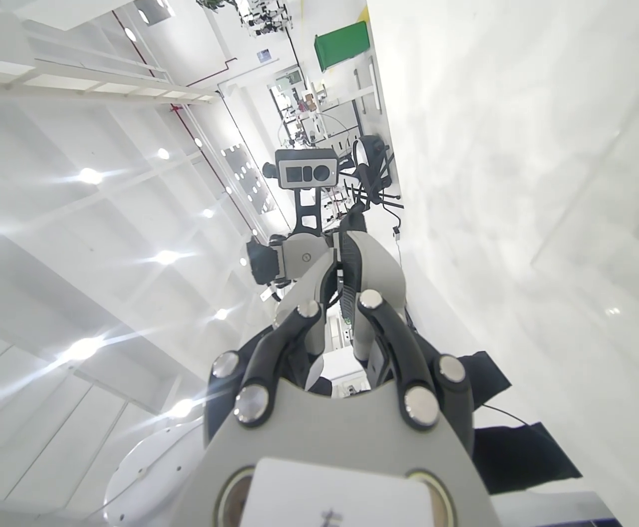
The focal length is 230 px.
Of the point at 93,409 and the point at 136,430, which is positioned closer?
the point at 93,409

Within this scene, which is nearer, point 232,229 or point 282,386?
point 282,386

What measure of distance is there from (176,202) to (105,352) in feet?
10.703

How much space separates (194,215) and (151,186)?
3.491ft

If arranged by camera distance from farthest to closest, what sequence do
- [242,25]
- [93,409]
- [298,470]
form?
[242,25], [93,409], [298,470]

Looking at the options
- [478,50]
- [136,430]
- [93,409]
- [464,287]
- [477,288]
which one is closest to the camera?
[478,50]

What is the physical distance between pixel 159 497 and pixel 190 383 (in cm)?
624.3

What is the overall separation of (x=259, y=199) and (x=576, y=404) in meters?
7.859

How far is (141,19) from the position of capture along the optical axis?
16.721 feet

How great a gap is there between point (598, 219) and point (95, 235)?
5828mm

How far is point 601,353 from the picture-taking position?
12.1cm

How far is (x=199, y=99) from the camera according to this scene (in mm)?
6441

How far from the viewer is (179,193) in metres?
5.498

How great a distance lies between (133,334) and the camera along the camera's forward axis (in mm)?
4207

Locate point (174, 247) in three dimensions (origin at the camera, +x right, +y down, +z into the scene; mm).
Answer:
(-3685, 28, 4995)

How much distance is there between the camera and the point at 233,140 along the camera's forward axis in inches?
266.22

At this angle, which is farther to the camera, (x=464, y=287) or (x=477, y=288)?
(x=464, y=287)

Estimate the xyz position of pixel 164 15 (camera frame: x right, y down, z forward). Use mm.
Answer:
(-3955, -5243, 5024)

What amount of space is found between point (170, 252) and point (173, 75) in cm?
488.7

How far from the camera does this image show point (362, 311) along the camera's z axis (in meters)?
0.090

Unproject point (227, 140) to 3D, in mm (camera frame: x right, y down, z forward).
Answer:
(-3393, -3235, 6761)

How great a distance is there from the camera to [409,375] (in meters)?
0.066

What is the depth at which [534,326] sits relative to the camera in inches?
6.63
